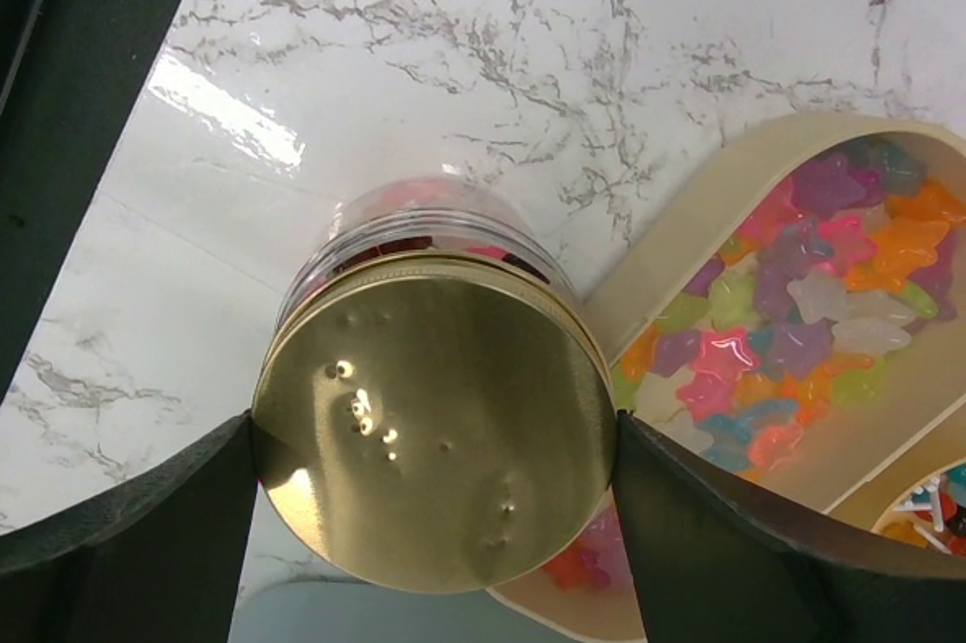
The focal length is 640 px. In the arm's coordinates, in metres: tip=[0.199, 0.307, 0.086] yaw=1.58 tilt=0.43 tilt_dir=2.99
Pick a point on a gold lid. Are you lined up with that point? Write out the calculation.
Gold lid: pixel (434, 408)
Spot straight below the gripper: (436, 434)
Offset right in the picture ≈ -0.001 m
Offset up in the picture ≈ 0.014 m
Picture right, in the arm's axes = (cos(yaw), sin(yaw)) = (cos(1.58), sin(1.58)) = (-0.009, 1.000)
Picture up, in the arm's axes = (-sin(yaw), cos(yaw)) = (-1.000, -0.009)
Move = offset right * picture right + offset up * picture up = -0.001 * (-0.009, 1.000) + 0.014 * (-1.000, -0.009) = (-0.014, -0.001) m
New position = tip + move = (0.199, 0.307) + (-0.014, -0.001) = (0.185, 0.306) m
Length of the move = sqrt((-0.014)^2 + (-0.001)^2) = 0.014 m
Lined up (within 0.02 m)? 0.014 < 0.02, so yes
